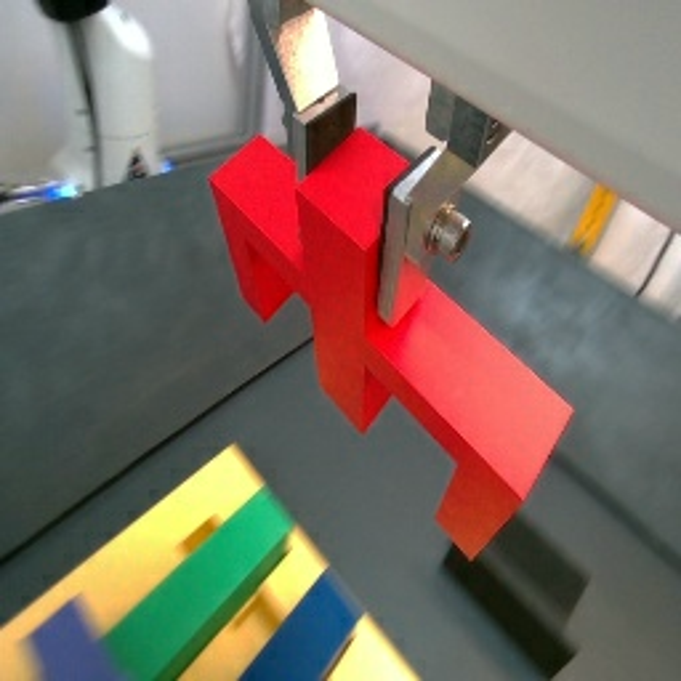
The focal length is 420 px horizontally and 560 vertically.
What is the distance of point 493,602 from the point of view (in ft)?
1.314

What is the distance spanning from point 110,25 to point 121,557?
0.446 m

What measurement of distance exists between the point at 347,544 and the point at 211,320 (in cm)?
24.5

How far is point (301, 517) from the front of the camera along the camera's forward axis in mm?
435

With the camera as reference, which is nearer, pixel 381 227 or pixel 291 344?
pixel 381 227

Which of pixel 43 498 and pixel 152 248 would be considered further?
pixel 152 248

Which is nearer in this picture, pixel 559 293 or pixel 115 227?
pixel 115 227

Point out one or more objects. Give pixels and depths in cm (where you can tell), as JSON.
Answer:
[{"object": "yellow board", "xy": [107, 573], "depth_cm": 30.9}, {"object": "dark fixture", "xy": [530, 591]}]

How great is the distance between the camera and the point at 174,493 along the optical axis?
35.9 cm

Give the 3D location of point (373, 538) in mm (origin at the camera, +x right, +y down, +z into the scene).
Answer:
(43, 154, 437)

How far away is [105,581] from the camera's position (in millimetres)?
306

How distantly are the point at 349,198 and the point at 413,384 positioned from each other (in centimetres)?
4.9

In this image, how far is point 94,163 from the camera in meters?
0.558

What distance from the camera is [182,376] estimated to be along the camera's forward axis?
18.28 inches

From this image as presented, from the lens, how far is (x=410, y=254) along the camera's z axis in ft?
0.386

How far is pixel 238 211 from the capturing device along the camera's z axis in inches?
7.03

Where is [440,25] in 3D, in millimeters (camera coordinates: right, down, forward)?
(18, -39, 68)

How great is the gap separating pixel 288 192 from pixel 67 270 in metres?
0.317
